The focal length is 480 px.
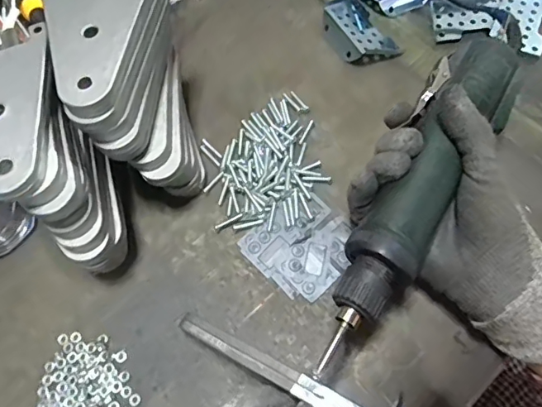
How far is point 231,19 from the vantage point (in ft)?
1.398

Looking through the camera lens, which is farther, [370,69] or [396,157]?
[370,69]

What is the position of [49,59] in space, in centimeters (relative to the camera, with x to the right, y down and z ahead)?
(-12.2, -8.0, 26.2)

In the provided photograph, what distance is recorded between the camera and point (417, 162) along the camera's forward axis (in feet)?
0.923

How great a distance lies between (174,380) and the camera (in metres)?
0.317

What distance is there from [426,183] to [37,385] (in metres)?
0.276

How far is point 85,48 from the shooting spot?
26.4cm

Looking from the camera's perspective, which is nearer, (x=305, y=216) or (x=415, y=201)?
(x=415, y=201)

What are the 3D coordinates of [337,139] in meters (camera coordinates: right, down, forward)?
(0.053, -0.052, 0.376)

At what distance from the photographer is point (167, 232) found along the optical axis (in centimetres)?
35.4

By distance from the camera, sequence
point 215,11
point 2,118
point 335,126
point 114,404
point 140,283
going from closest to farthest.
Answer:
point 2,118
point 114,404
point 140,283
point 335,126
point 215,11

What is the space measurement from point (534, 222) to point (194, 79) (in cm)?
28.8

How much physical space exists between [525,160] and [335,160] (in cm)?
14.3

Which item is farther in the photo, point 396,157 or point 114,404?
point 114,404

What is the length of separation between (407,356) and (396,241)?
9.5 cm

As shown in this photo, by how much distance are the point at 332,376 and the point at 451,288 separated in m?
0.094

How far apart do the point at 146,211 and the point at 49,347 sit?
0.364ft

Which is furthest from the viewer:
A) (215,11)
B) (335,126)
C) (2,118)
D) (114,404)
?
(215,11)

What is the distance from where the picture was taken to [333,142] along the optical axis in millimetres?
376

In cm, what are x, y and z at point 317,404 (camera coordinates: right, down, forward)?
(2.3, 9.8, 24.0)

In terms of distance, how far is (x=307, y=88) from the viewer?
1.276 ft

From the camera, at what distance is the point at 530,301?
0.274 m

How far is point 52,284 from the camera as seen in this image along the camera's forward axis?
1.141 feet
